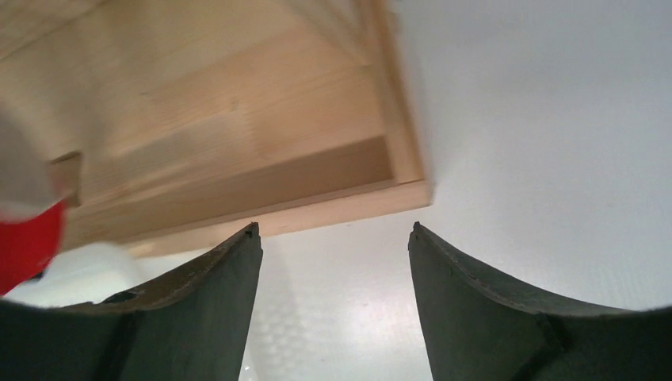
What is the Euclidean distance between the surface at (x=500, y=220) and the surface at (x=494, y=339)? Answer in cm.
17.1 cm.
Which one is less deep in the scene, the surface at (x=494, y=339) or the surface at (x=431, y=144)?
The surface at (x=494, y=339).
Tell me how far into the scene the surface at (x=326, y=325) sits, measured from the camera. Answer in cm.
27.7 cm.
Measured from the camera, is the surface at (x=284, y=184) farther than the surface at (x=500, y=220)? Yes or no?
Yes.
